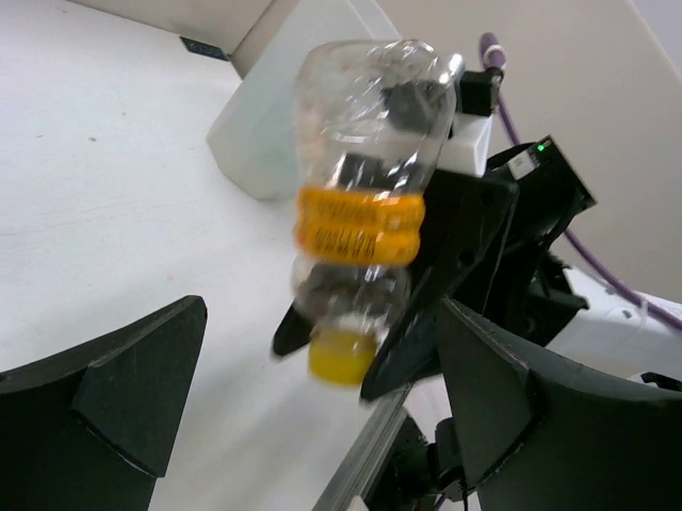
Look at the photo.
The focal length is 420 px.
Q1. What's the depth to pixel (607, 297)?
1: 0.19 m
2: 0.12 m
3: 0.33 m
A1. 3

Q2. dist pixel (287, 81) to pixel (601, 235)?
1: 1.13 m
2: 0.27 m
3: 0.55 m
4: 0.13 m
A2. 3

Q3. Length of the straight line joining pixel (233, 425) and pixel (99, 472)?
1: 2.06 m
2: 0.37 m
3: 1.16 m
4: 0.66 m
A3. 2

Q4. Judging by depth only, is pixel (287, 81) nearer to the viewer than pixel (233, 425)?
1: No
2: Yes
A4. 1

Q5. Between pixel (607, 297) and pixel (17, 363), how far is it?
1: 0.22 m
2: 0.32 m
3: 0.66 m
4: 0.46 m
A5. 4

Q6. Quick one: depth of pixel (99, 472)?
1: 0.02 m
2: 0.09 m
3: 0.17 m
4: 0.04 m
A6. 2

Q7. For this image, is pixel (17, 363) less than 0.64 m away from the camera?
1: Yes
2: No
A7. 1

Q8. I'd like the distance from the camera to pixel (601, 235).
1: 0.68 m
2: 1.35 m
3: 0.34 m
4: 0.17 m
A8. 1

